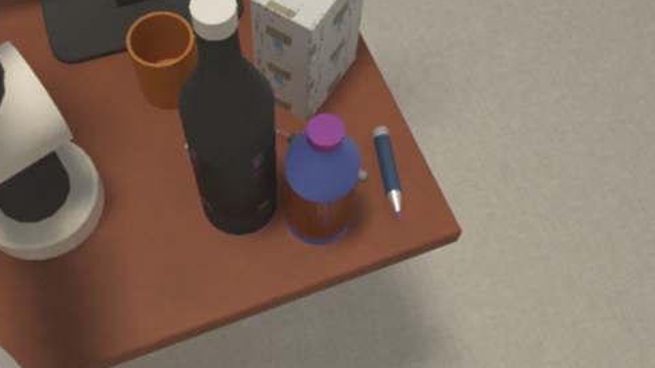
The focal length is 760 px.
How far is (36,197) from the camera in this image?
0.67 meters

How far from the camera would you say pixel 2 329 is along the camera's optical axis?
0.69 metres

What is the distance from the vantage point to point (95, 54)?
820 mm

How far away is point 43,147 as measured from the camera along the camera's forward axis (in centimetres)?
60.3

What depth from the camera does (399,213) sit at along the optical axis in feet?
2.47

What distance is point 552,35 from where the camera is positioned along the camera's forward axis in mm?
1760

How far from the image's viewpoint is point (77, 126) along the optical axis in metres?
0.79

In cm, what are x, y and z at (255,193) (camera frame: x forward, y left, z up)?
(67.1, 6.4, -0.9)

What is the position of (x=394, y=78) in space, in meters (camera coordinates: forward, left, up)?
(1.691, -0.146, 0.232)

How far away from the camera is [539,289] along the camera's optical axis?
1491 mm

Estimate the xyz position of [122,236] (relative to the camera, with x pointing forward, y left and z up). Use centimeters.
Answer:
(73.8, 20.2, -5.2)

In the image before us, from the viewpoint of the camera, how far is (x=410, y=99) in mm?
1668
